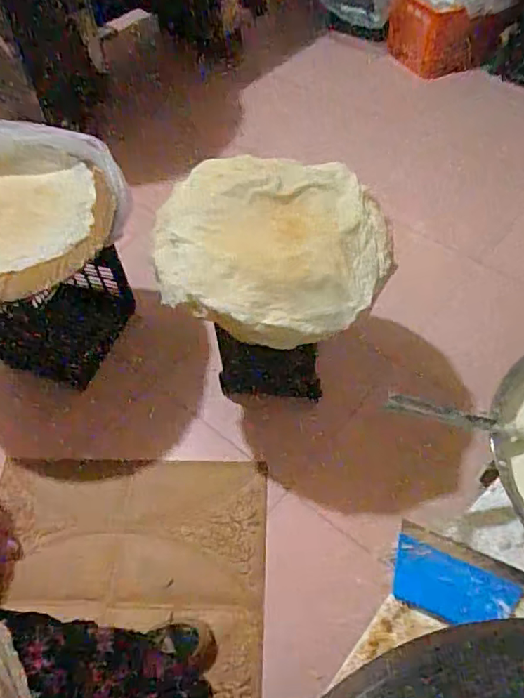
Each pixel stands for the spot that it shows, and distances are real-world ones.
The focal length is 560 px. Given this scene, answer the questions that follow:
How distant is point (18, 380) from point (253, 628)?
2.993ft

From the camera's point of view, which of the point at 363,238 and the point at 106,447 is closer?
the point at 363,238

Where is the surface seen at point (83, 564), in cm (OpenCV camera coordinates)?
(-41.8, 50.6, 131.0)

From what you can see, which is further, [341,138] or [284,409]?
[284,409]

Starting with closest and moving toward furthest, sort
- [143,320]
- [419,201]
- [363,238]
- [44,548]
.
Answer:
[363,238], [44,548], [419,201], [143,320]

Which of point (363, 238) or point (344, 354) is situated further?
point (344, 354)

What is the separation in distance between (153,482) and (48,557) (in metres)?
0.29

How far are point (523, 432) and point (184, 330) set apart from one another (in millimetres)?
988

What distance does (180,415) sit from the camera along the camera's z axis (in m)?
1.56

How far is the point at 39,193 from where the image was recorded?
1307 mm

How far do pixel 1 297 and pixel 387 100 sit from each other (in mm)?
909

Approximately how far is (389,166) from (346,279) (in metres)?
0.42

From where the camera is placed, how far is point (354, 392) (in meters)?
1.45

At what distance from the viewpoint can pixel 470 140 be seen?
50.87 inches

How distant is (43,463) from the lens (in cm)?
148.5

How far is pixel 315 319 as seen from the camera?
42.45 inches

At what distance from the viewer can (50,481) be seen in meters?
1.44

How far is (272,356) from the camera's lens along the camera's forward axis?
1.47m

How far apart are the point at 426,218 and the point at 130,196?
30.47 inches

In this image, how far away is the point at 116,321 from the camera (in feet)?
5.26

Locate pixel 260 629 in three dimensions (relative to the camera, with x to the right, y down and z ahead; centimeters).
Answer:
(-0.4, 60.4, 120.0)

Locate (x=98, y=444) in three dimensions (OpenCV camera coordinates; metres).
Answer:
(-0.459, 0.269, 1.566)

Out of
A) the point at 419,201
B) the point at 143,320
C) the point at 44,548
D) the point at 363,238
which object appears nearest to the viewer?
the point at 363,238
